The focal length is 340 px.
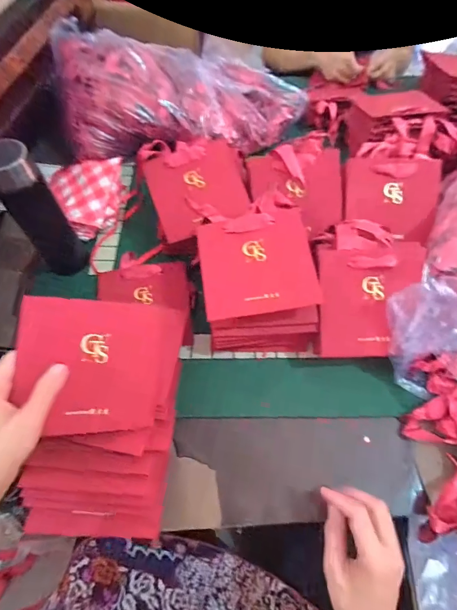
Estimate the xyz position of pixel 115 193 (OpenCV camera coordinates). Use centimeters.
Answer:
(-20.1, -19.8, 60.7)

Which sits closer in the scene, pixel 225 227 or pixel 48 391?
pixel 48 391

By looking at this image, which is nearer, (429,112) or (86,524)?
(86,524)

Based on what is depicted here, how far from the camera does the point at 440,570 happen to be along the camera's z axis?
466mm

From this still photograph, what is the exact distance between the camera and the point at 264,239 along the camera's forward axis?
0.445m

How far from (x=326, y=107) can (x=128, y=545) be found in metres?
0.842

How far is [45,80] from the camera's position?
629 mm

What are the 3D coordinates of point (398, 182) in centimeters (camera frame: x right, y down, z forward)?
(25.9, -18.7, 52.3)

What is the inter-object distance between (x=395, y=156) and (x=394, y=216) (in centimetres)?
8.8

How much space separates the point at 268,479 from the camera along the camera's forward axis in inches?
17.02

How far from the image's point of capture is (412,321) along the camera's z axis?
0.426m

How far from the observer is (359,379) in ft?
1.577

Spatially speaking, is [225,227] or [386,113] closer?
[225,227]

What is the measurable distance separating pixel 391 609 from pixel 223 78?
2.708 feet

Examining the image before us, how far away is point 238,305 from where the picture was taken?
41.5 centimetres

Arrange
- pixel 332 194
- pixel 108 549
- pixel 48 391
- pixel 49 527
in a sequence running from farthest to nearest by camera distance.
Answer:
pixel 332 194 → pixel 108 549 → pixel 49 527 → pixel 48 391

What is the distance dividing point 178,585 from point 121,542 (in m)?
0.091

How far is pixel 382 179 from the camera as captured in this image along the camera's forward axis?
525 mm

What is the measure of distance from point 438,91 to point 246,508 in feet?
2.904

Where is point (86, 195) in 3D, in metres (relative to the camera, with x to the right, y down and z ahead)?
(-0.245, -0.189, 0.589)

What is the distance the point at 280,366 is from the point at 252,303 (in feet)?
0.421

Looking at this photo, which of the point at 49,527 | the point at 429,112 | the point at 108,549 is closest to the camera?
the point at 49,527

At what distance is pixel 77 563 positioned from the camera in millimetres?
443
